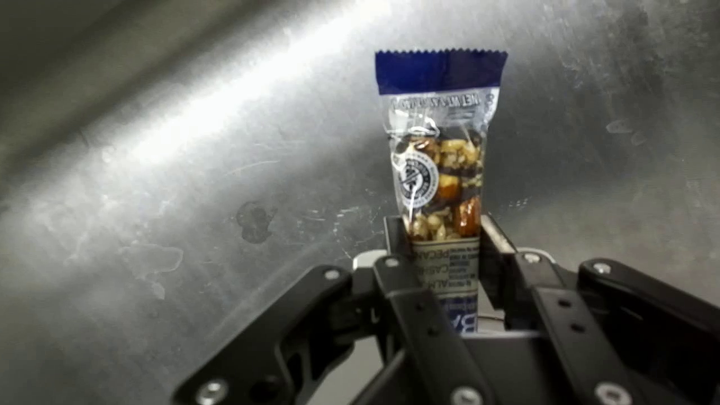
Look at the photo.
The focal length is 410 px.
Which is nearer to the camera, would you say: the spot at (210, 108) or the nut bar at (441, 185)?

the nut bar at (441, 185)

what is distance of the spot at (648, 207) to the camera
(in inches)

approx. 8.5 in

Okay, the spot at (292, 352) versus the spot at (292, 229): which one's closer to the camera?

the spot at (292, 352)

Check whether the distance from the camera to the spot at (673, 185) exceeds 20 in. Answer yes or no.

no

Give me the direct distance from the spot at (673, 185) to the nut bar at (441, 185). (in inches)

approx. 5.8 in

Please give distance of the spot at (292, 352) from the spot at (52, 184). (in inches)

approx. 8.1 in

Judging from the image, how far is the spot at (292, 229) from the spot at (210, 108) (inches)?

approx. 3.0 in

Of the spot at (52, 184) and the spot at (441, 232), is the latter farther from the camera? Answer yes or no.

no

